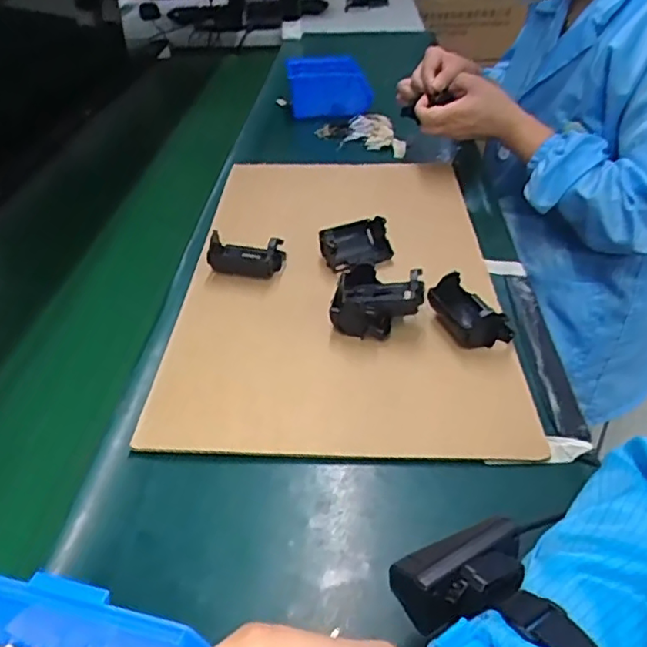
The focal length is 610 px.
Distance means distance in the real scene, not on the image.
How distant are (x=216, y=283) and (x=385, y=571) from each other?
339 mm

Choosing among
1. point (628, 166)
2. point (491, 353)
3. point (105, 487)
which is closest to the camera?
point (105, 487)

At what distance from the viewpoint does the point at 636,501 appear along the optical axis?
0.33m

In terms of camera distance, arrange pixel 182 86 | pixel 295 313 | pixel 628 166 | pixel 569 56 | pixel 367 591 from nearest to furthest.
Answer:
pixel 367 591
pixel 295 313
pixel 628 166
pixel 569 56
pixel 182 86

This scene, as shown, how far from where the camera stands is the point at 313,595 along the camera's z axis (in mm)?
365

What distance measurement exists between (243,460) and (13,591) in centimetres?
17.2

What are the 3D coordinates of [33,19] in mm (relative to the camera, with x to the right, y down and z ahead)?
(-622, -652, 1305)

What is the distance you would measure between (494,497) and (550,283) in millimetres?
475

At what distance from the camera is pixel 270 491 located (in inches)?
16.49

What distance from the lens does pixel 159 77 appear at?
1.50m

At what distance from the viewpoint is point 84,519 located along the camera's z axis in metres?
0.40

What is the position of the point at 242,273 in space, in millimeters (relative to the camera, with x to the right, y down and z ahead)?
(-83, -51, 625)

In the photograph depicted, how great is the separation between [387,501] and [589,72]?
1.754 ft

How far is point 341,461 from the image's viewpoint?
43.7cm

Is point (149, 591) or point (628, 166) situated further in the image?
point (628, 166)

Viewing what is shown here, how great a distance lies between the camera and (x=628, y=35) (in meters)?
0.63

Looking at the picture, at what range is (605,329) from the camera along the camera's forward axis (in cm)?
81.2

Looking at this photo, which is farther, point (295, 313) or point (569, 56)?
point (569, 56)

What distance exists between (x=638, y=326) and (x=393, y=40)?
977 millimetres

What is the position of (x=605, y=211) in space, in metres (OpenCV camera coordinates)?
(0.318, -0.126, 0.684)

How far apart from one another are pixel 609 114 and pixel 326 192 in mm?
373

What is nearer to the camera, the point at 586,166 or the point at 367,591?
the point at 367,591

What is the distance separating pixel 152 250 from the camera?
71.3 cm
